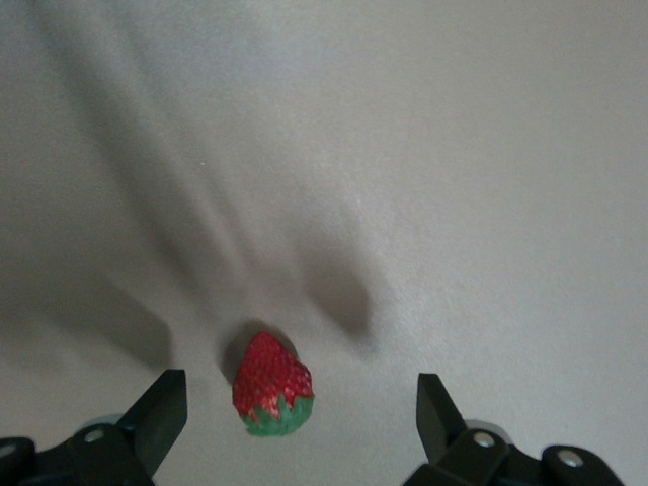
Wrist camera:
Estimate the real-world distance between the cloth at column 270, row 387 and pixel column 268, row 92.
Approximately 10.8 cm

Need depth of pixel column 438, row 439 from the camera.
Approximately 12.1 cm

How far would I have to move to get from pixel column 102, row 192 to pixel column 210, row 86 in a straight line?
Approximately 5.4 cm

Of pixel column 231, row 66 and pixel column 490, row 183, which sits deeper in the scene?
Pixel column 490, row 183

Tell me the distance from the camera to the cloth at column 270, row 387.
Approximately 14.4 cm

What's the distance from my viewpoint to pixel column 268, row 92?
Approximately 14.3 cm

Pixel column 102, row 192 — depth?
Approximately 14.0 cm

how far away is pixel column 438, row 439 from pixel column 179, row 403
Approximately 9.3 cm

